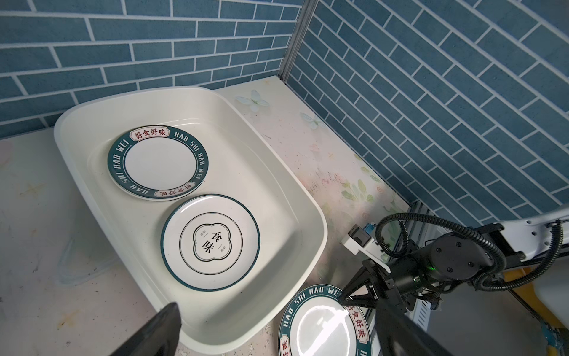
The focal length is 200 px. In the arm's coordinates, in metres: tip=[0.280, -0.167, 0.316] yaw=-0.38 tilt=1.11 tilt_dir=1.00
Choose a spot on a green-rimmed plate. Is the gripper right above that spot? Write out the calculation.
Green-rimmed plate: at (157, 160)
Where the gripper would land: (212, 334)
Offset right in the picture ≈ -0.163 m
Offset up in the picture ≈ 0.288 m
Picture right, in the arm's axes = (cos(yaw), sin(yaw)) = (cos(-0.38), sin(-0.38)) = (0.929, -0.371)
Picture up, in the arm's axes = (-sin(yaw), cos(yaw)) = (0.371, 0.929)
Move = offset right × picture right + offset up × picture up = -0.163 × (0.929, -0.371) + 0.288 × (0.371, 0.929) = (-0.045, 0.328) m
New position = tip + move = (0.280, -0.167) + (-0.045, 0.328) = (0.235, 0.161) m
Distance to move = √((-0.045)² + 0.328²) = 0.331 m
Lined up (within 0.02 m)? 0.331 ≥ 0.02, so no
